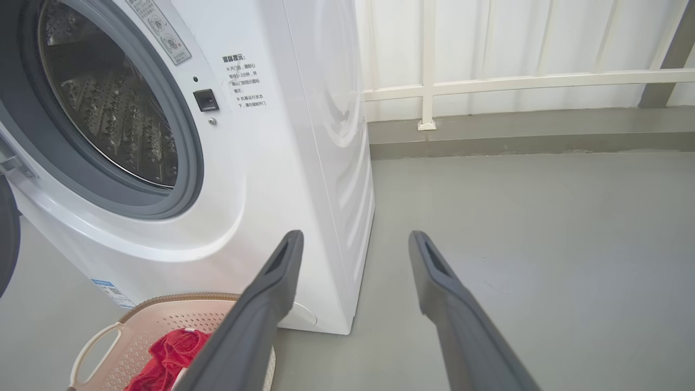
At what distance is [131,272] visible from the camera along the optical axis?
47.9 centimetres

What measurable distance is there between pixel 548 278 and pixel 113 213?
2.571 feet

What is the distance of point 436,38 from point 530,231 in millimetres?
658

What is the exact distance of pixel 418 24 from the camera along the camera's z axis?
829 millimetres

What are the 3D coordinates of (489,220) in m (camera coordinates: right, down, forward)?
(0.361, 0.067, 0.669)

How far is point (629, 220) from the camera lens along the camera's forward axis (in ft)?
1.937

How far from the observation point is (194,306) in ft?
1.521

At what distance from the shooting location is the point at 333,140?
0.377 metres

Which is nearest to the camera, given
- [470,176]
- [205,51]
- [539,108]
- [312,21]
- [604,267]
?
[205,51]

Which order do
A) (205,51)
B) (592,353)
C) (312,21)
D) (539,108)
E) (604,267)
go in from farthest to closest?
(539,108)
(604,267)
(592,353)
(312,21)
(205,51)

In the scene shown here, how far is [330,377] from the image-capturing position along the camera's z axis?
16.87 inches

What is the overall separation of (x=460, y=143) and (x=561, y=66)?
402 millimetres

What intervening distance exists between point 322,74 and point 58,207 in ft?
1.616

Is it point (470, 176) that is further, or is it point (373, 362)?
point (470, 176)

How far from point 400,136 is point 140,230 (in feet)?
2.614

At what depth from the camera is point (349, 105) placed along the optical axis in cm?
46.6

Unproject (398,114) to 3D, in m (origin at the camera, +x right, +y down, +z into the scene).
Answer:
(0.195, -0.303, 1.008)

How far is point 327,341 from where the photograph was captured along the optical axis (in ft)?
1.571

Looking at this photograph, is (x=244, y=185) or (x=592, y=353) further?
(x=592, y=353)

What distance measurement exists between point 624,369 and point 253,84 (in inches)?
24.28

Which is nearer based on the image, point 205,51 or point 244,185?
point 205,51

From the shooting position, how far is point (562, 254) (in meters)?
0.548

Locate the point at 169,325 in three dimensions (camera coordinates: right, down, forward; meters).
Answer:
(-0.330, 0.243, 0.480)
